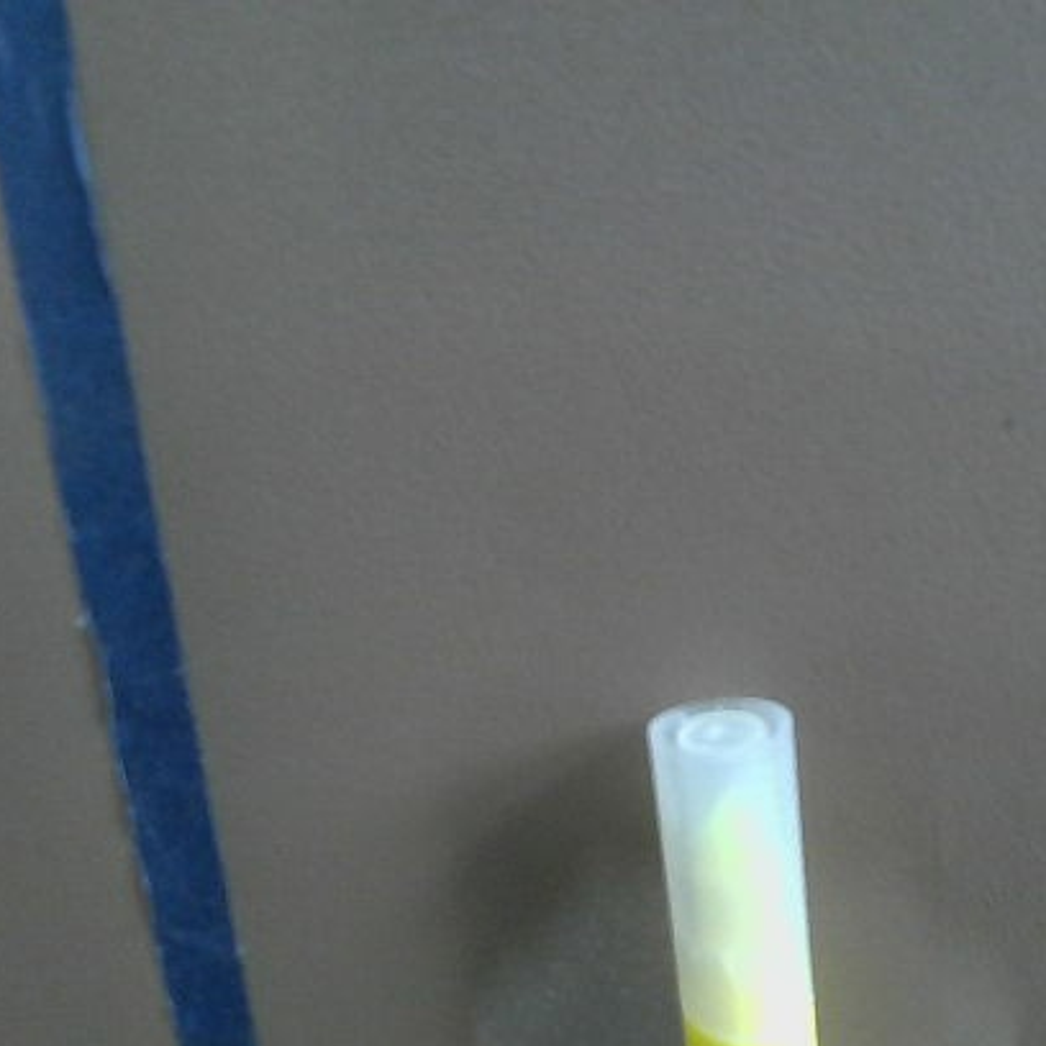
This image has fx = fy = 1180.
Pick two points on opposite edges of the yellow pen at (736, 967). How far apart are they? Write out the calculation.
Actual size ≈ 1.6 cm
Edges: (677, 972), (810, 961)
Size in pixels = √((810 − 677)² + (972 − 961)²) = 133 px
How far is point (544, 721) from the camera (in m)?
0.137
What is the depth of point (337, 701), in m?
0.136
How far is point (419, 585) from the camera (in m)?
0.132
